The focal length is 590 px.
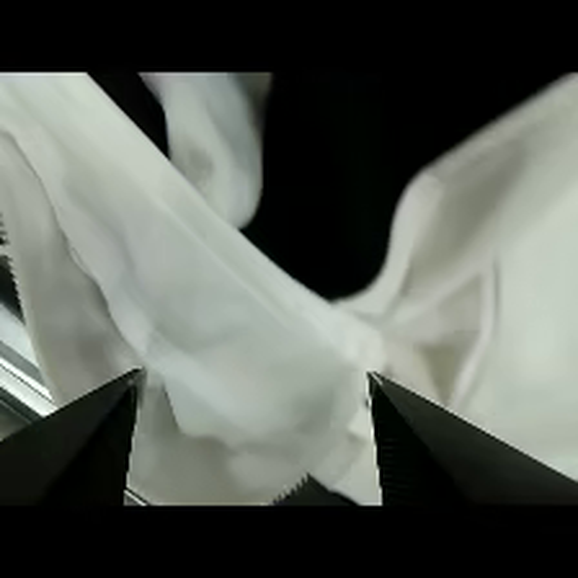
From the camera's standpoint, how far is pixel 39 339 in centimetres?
25.1

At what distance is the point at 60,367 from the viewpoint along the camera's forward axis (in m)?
0.256

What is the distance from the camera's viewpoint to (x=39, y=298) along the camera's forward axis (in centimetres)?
24.2

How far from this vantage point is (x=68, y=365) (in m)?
0.255

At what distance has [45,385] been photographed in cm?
27.0

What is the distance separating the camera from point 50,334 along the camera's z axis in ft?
0.816
